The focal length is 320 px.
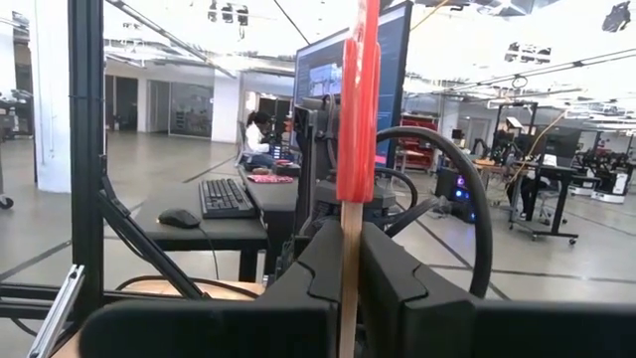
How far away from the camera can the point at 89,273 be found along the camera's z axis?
54.1cm

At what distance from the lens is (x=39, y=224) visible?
9.143 ft

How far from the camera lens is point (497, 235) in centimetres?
417.6

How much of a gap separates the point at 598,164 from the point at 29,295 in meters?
7.075

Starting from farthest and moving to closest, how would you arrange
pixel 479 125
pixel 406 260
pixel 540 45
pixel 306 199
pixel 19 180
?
1. pixel 479 125
2. pixel 540 45
3. pixel 19 180
4. pixel 306 199
5. pixel 406 260

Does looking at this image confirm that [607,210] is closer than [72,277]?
No

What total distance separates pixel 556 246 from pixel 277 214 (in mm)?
4443

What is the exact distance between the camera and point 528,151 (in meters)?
4.440

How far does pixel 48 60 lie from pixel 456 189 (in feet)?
16.852

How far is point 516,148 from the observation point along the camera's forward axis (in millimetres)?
4657

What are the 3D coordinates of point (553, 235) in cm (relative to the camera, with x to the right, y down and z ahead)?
(310.4, 72.7, 425.3)

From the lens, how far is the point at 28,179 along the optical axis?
3868 millimetres

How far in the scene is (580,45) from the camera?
462.3 cm

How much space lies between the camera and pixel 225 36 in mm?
4918

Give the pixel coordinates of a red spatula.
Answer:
(359,109)

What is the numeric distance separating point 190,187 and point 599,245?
204.12 inches

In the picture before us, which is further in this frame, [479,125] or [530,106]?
[479,125]

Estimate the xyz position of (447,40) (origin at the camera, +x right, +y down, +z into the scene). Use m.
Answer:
(1.988, -2.150, 4.956)
